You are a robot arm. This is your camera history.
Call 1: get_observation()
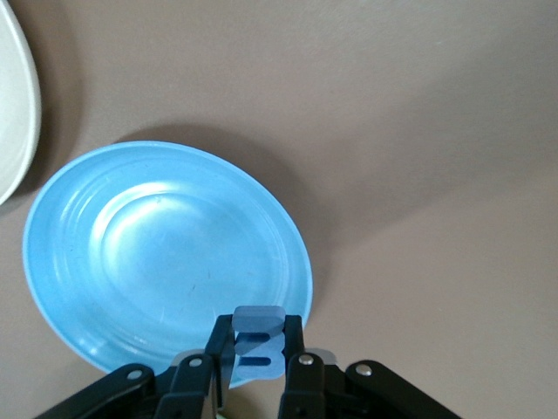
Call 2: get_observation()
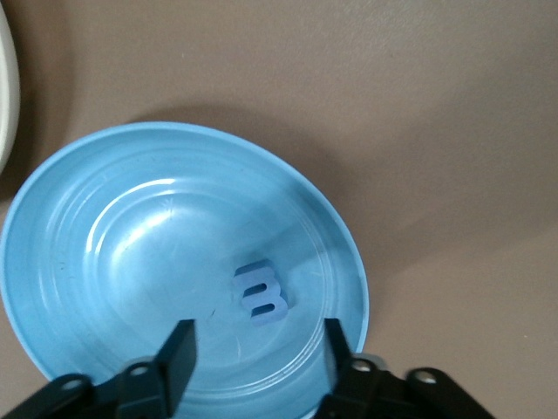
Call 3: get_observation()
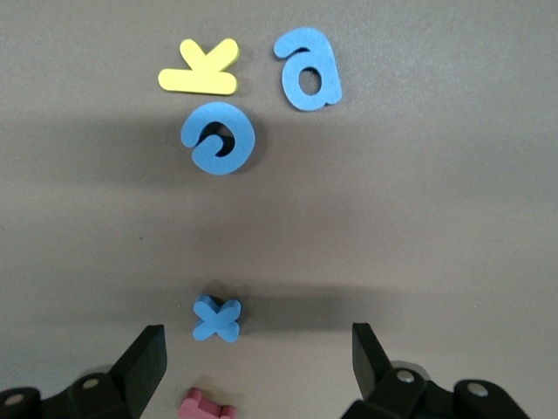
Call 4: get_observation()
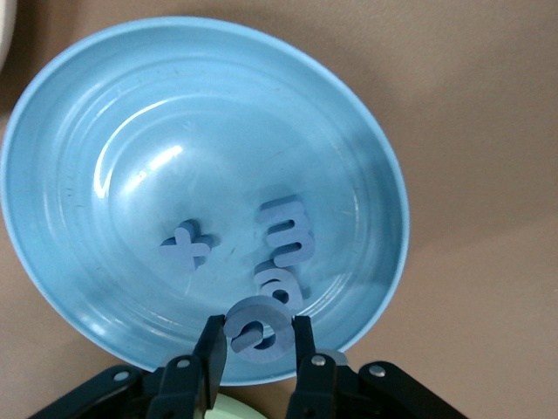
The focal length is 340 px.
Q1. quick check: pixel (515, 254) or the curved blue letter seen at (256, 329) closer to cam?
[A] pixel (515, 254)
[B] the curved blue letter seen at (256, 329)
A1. [B]

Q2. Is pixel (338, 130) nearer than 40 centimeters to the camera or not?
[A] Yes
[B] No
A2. [A]

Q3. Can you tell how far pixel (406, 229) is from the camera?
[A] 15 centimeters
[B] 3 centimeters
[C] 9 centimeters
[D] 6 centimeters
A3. [A]

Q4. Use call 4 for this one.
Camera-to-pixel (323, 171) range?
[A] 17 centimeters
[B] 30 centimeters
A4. [A]

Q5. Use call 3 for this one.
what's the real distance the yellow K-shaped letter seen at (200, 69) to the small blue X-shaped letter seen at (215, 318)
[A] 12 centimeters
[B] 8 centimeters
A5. [A]

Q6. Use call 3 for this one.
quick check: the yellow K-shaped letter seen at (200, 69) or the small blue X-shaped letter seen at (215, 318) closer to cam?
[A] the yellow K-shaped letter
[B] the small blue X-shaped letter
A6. [A]

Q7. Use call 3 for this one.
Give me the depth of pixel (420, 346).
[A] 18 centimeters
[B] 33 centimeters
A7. [A]

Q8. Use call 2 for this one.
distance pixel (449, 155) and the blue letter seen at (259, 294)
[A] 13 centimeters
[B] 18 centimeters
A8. [A]

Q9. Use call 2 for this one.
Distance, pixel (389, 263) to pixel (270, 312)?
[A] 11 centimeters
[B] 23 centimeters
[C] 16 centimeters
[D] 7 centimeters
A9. [D]

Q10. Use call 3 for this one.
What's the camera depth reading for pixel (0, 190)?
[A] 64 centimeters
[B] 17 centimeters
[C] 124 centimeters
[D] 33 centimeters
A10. [B]

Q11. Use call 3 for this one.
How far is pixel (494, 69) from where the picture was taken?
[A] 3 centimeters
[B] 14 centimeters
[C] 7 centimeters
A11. [B]

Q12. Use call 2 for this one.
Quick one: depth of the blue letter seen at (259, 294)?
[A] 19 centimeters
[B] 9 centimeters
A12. [A]

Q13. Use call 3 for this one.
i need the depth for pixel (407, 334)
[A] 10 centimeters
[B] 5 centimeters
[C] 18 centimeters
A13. [C]

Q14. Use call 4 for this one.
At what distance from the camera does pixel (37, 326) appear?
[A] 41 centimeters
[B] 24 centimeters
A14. [B]

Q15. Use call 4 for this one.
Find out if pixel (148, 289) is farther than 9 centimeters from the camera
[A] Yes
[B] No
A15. [A]

